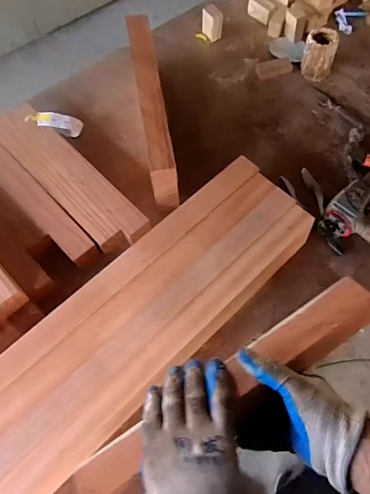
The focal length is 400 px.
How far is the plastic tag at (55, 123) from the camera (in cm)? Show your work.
Opposite edges: (30, 115), (80, 135)
True size ≈ 11.2 cm
Apparent size = √((80 − 30)² + (135 − 115)²) = 54 px
Depth = focal length × true size / apparent size = 400 × 11.2 / 54 = 83.0 cm
